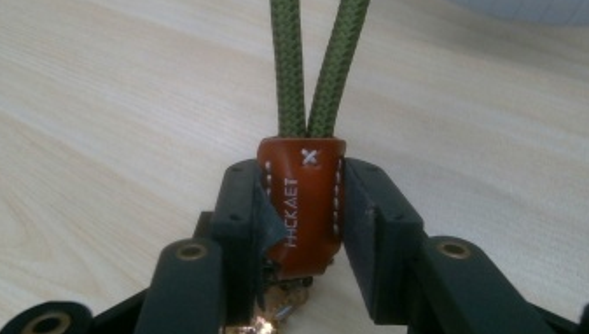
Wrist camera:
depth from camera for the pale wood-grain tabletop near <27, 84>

200 mm

